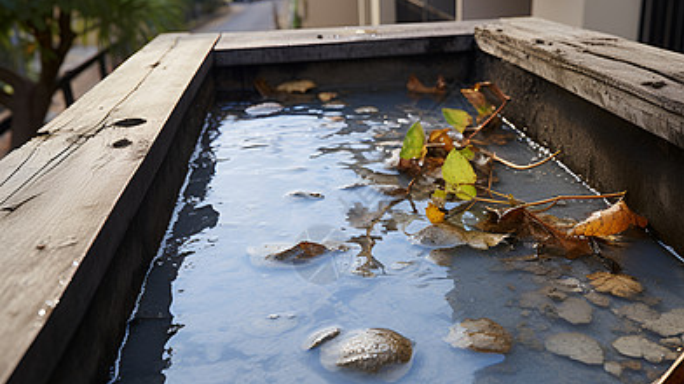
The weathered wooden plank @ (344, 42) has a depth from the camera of 165.5 centimetres.
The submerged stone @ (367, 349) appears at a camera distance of 93.8 centimetres.
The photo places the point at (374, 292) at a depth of 101.9 centimetres.
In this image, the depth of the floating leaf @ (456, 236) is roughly 110.7 centimetres.
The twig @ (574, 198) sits 115.8 centimetres from the camera.
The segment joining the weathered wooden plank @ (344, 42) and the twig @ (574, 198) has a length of 61.4 centimetres.
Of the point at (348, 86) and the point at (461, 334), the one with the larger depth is the point at (348, 86).
